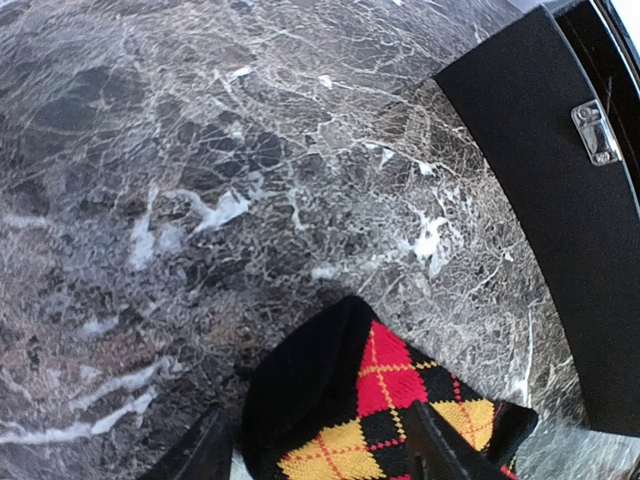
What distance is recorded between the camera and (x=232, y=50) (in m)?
0.12

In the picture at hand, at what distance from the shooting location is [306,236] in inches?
4.85

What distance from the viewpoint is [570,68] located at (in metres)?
0.11

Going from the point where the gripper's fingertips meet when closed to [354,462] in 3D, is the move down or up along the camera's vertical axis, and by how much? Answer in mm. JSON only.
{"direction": "down", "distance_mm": 31}

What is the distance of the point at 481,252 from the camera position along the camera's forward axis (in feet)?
0.54

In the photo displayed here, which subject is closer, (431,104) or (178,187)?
(178,187)

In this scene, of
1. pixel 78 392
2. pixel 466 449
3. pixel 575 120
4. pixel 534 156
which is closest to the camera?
pixel 466 449

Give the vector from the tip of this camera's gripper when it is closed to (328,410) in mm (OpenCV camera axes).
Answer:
(3, -1, 7)

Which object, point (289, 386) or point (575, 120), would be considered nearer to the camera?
point (289, 386)

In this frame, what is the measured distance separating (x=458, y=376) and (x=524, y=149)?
0.398 ft

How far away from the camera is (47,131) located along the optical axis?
88 millimetres

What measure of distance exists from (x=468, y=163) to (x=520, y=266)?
0.07 m

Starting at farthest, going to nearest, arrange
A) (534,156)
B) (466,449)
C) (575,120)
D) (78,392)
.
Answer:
(534,156) > (575,120) > (78,392) > (466,449)

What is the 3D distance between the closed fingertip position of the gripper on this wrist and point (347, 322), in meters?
0.03

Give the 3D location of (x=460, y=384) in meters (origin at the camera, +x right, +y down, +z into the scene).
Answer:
(0.067, 0.064, 0.135)

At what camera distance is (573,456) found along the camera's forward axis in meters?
0.20

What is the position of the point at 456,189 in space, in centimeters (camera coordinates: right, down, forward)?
(7.3, -2.6, 16.1)

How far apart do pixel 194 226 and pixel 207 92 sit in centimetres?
5.0

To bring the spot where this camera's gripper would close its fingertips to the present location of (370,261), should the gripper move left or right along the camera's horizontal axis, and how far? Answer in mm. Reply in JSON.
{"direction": "right", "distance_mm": 21}

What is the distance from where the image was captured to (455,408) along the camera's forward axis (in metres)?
0.13

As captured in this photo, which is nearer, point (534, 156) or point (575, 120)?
point (575, 120)

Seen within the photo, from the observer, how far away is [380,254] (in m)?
0.14

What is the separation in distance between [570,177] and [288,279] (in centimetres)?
15.1

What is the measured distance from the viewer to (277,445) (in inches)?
3.67

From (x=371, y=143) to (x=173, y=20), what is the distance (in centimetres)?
9.9

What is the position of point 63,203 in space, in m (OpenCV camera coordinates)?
(-0.079, -0.012, 0.089)

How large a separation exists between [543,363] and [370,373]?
5.98 inches
